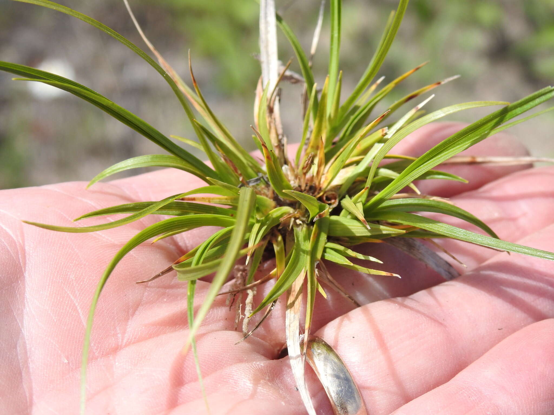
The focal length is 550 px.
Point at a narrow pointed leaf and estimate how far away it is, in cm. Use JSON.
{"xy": [228, 255], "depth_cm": 10.5}
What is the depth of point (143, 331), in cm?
14.9
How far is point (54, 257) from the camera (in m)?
0.152
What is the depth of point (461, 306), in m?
0.157
